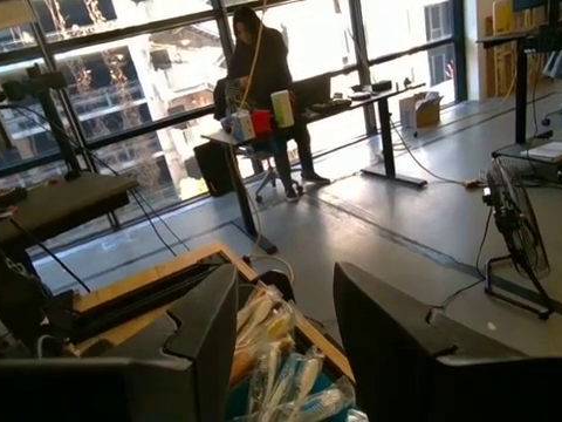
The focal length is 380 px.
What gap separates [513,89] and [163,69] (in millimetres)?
4378

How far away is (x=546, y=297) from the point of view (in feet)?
5.178

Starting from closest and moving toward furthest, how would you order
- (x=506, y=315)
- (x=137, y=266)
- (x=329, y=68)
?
1. (x=506, y=315)
2. (x=137, y=266)
3. (x=329, y=68)

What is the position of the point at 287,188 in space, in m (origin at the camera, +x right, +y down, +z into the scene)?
(0.053, -0.207, 3.445)

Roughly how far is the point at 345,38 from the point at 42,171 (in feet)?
11.177

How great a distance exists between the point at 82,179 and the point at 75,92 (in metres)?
2.444

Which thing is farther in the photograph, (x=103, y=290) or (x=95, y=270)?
(x=95, y=270)

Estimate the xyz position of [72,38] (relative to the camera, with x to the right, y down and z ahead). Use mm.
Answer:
(-1788, -1478, 3090)

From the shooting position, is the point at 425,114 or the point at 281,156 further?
the point at 425,114

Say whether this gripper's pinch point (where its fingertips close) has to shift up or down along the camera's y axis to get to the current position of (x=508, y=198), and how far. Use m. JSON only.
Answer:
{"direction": "up", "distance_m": 0.071}

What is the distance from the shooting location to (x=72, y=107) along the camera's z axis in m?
3.210

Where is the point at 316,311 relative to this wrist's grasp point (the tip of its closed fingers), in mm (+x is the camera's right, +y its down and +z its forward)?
(178, 498, 1857)

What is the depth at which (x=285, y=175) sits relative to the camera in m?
3.408

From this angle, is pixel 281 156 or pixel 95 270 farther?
pixel 281 156

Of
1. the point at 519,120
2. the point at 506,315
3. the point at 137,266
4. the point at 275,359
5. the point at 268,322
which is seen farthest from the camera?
the point at 519,120

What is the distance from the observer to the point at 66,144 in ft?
4.596

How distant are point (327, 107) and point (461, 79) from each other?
3.501 meters

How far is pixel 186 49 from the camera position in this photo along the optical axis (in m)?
3.515

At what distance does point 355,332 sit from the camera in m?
0.089

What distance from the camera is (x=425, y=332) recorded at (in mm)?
66

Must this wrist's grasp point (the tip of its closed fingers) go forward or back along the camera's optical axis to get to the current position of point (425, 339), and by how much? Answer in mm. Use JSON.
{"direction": "back", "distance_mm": 46}

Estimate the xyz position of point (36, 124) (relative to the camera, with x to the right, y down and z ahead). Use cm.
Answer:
(-211.3, -74.5, 311.2)

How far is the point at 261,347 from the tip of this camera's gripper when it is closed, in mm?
357

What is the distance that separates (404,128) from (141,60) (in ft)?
10.129

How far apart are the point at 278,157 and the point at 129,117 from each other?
144.4 centimetres

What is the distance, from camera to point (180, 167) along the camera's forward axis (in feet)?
12.213

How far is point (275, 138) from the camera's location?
276.4 centimetres
